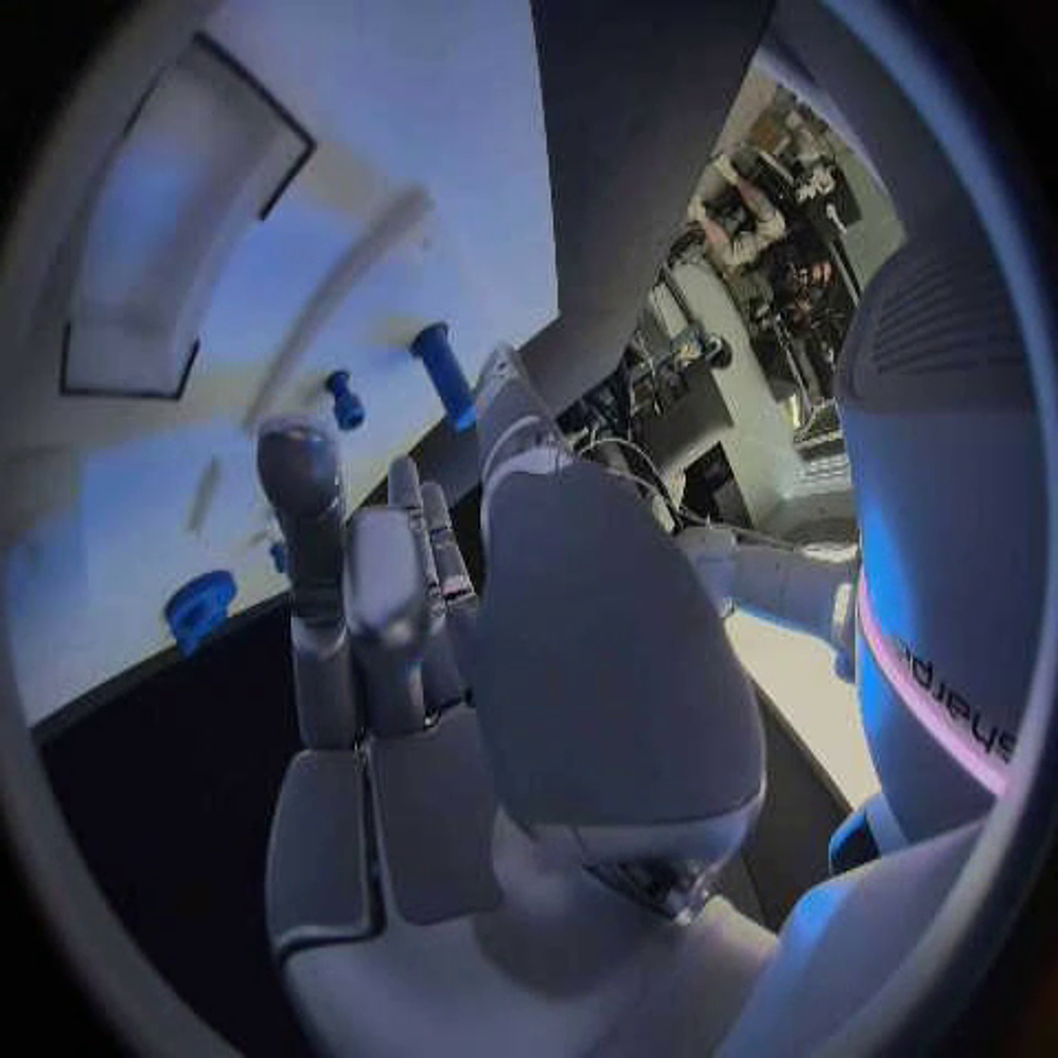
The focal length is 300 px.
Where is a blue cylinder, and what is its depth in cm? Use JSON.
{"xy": [430, 347], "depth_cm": 13.0}
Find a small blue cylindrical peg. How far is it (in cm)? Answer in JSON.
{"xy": [347, 406], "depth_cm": 11.0}
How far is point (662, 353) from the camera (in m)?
1.198
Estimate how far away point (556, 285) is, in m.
0.182
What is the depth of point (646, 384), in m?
1.338
